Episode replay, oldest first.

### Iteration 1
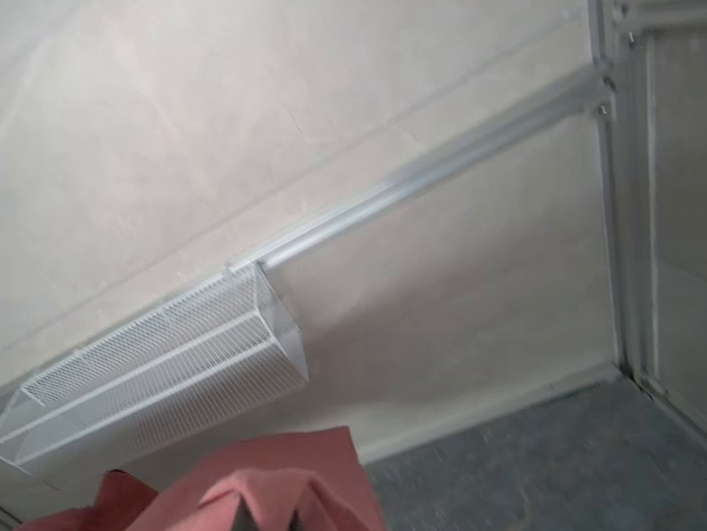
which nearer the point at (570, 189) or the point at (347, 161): The point at (347, 161).
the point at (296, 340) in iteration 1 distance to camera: 49 centimeters.

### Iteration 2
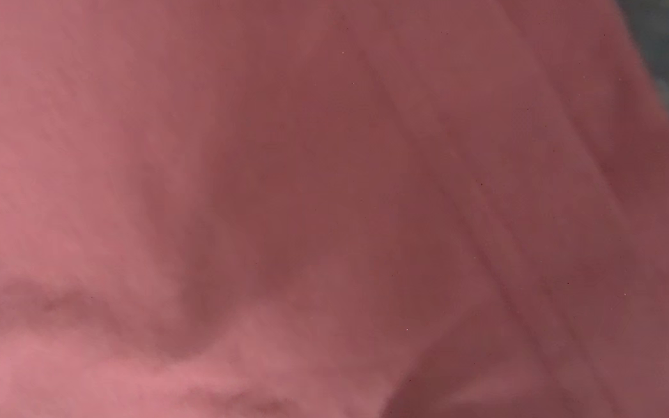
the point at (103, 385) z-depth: 12 centimeters.

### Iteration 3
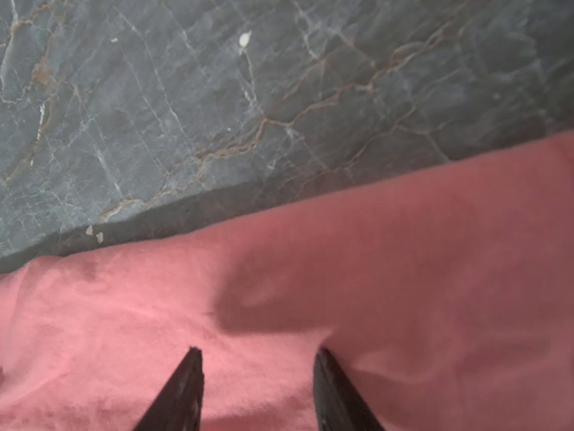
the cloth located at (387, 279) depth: 9 centimeters.
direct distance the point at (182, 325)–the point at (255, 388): 4 centimeters.

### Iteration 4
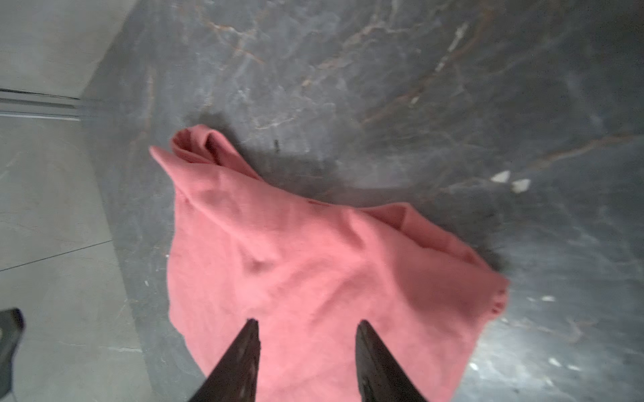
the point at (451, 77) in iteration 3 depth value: 7 centimeters.
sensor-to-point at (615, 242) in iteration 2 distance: 8 centimeters.
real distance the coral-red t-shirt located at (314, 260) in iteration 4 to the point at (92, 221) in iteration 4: 63 centimeters.
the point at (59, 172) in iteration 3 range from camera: 12 centimeters.
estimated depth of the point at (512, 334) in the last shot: 10 centimeters.
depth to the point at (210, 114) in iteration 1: 40 centimeters.
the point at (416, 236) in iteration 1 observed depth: 53 centimeters.
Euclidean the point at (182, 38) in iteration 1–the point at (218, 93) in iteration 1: 6 centimeters.
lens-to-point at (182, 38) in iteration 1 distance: 37 centimeters.
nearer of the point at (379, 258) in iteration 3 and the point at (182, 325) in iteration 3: The point at (379, 258) in iteration 3.
